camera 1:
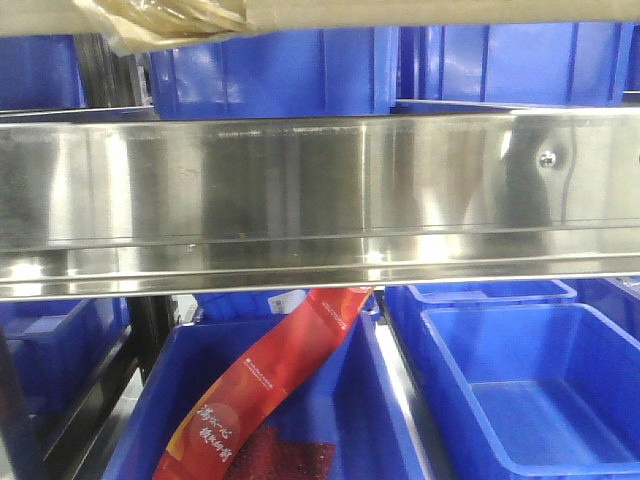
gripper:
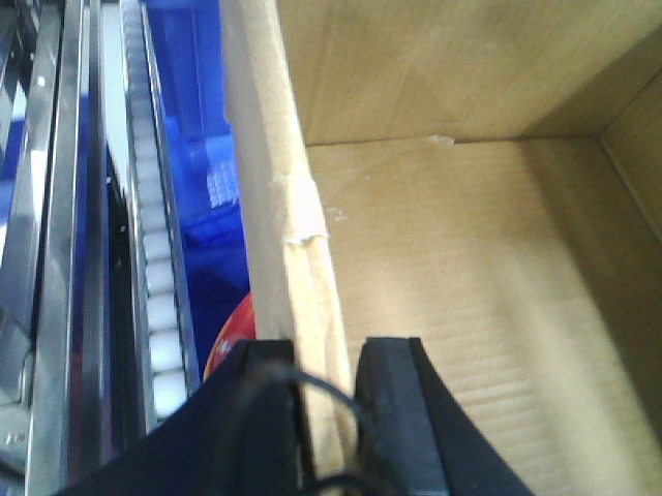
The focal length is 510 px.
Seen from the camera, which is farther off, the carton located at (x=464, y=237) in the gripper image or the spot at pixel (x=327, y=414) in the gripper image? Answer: carton located at (x=464, y=237) in the gripper image
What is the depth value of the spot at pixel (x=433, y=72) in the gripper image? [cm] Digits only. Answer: 32.1
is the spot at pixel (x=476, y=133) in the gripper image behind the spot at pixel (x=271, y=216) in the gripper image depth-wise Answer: yes
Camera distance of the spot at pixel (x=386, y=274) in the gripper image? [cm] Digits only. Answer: 34.0
